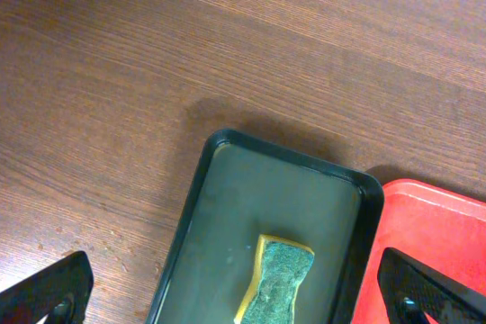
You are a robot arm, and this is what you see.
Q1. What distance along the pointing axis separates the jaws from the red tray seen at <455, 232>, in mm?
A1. About 191 mm.

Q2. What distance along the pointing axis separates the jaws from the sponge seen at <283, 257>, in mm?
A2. About 151 mm.

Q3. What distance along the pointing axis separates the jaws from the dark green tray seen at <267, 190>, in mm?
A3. About 208 mm.

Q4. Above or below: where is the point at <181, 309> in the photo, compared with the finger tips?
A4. The point at <181, 309> appears below the finger tips in the photo.

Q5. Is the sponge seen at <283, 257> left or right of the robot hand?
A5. Right for the sponge seen at <283, 257>.

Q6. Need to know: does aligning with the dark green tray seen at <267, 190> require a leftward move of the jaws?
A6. no

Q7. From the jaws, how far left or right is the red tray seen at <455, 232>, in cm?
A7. About 25.0 cm right.

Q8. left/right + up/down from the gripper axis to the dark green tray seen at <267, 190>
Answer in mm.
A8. You'd move 34 mm right and 99 mm down.

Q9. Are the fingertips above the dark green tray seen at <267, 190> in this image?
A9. No.

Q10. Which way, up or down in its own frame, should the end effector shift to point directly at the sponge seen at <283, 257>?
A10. Move the gripper down.

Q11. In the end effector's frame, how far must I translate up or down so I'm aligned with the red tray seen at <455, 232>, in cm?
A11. Go 14.5 cm down.

